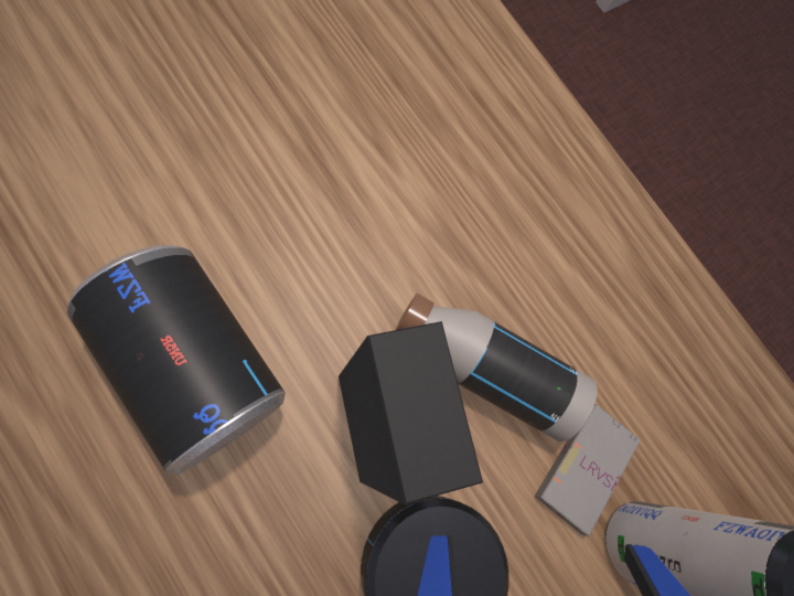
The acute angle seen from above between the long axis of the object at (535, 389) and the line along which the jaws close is 26°.
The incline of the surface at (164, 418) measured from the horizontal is 32°.
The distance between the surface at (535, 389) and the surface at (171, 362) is 8 inches.
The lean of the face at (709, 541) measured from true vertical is 0°.
